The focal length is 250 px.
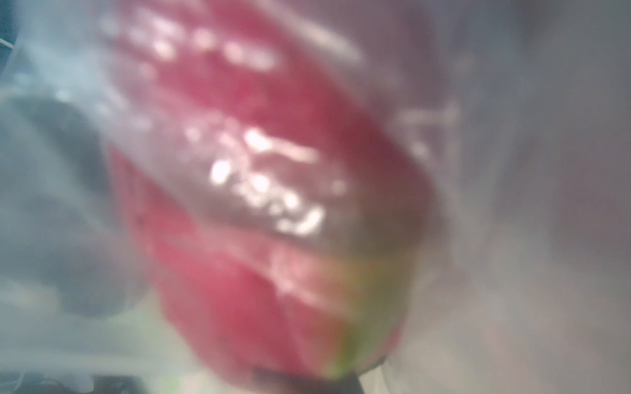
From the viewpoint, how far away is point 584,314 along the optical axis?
0.171 metres

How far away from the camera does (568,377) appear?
0.542 feet

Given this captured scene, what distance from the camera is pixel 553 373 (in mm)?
169

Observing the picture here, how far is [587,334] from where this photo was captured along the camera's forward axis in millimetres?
167

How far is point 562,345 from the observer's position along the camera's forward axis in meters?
0.171

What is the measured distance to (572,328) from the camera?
17.1 cm
